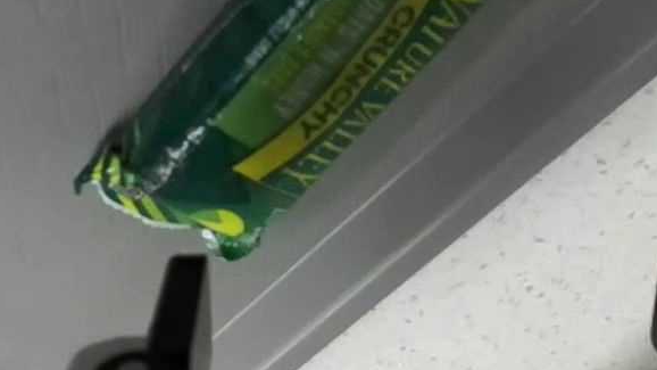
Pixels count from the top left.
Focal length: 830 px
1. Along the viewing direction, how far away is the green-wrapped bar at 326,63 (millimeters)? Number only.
175
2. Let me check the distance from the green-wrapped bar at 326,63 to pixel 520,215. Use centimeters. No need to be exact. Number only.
12
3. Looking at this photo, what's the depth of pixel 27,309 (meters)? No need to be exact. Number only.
0.23
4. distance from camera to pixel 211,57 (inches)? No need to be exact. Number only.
7
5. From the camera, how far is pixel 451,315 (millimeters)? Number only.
295
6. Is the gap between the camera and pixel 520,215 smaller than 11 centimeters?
Nope
